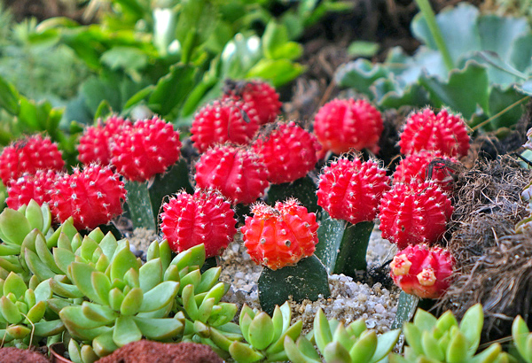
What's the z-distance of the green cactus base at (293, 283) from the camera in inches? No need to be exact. 18 inches
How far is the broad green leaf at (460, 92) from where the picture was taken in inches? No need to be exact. 25 inches
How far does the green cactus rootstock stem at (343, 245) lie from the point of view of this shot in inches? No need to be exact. 19 inches
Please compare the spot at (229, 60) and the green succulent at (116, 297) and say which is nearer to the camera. The green succulent at (116, 297)
